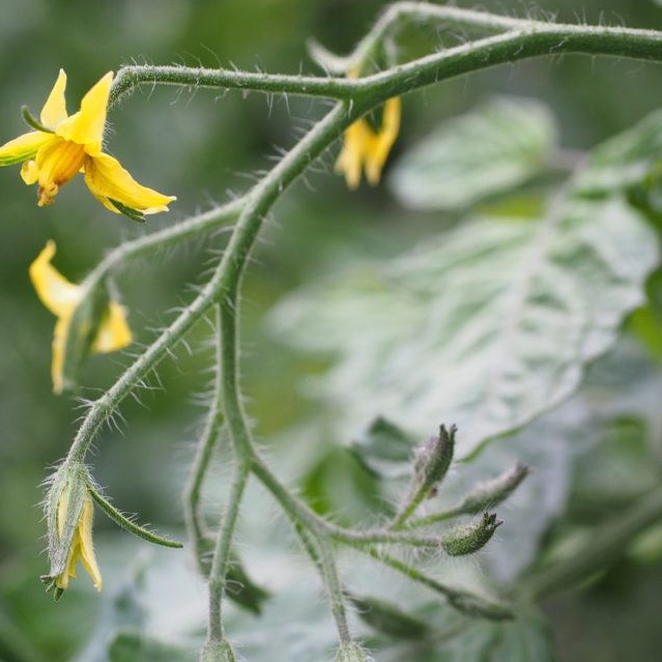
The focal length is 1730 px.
Operator: How far back from the lens is the serrated leaf at column 475, row 321? Tell me briefly.
Robot: The depth is 0.191 meters.
